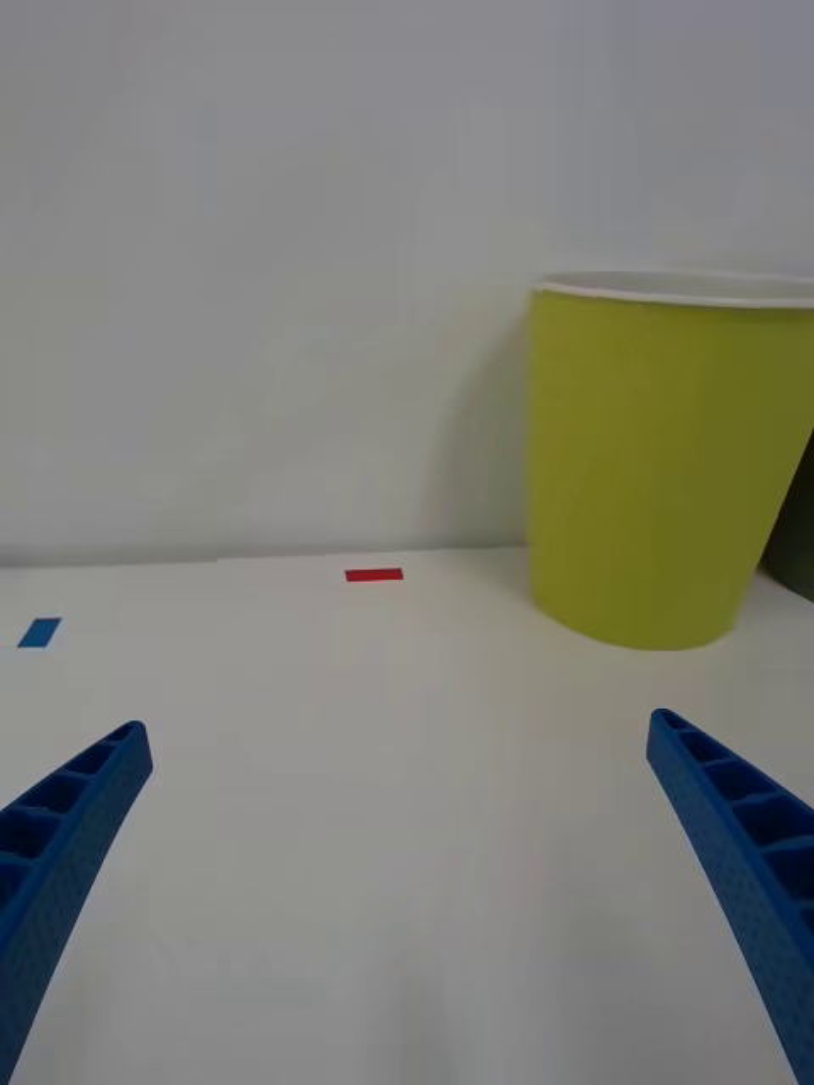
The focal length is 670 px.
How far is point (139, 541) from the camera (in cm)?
55.9
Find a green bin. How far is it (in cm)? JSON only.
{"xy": [663, 467], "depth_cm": 39.0}
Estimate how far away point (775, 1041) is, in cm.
23.8
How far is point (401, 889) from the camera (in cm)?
29.0
